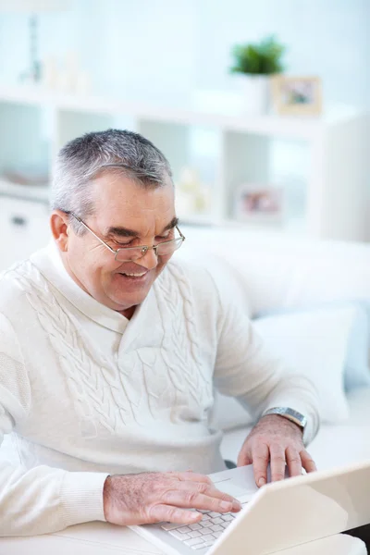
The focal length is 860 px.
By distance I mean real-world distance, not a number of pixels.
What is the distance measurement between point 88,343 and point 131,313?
0.13 metres

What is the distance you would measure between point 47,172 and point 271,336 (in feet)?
7.08

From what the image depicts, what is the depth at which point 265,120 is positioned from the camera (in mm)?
3287

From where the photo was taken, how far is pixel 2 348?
1.39 metres

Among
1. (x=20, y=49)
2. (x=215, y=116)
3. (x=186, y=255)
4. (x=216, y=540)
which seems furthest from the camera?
(x=20, y=49)

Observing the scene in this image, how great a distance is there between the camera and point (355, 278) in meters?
2.43

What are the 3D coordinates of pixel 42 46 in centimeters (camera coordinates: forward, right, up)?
(434, -72, 116)

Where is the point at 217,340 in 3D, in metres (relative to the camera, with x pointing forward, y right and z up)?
(1.74, 0.07, -0.13)

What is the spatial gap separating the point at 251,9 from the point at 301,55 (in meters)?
0.31

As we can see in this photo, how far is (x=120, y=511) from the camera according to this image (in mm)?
1330

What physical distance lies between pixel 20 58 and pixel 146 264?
3323mm

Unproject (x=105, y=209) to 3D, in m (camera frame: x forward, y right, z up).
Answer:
(1.43, -0.13, 0.11)

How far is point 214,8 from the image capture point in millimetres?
3822

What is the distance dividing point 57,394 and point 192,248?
3.62 ft

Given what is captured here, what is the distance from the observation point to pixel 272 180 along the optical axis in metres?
3.81

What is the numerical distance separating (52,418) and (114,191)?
1.30 ft

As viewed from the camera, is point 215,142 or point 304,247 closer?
point 304,247

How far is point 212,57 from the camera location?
392cm

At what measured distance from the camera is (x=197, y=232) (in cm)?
260

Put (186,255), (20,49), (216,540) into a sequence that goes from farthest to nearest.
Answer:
1. (20,49)
2. (186,255)
3. (216,540)

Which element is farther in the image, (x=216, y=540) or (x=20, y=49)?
(x=20, y=49)

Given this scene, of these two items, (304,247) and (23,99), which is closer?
(304,247)

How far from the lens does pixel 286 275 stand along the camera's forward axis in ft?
8.10
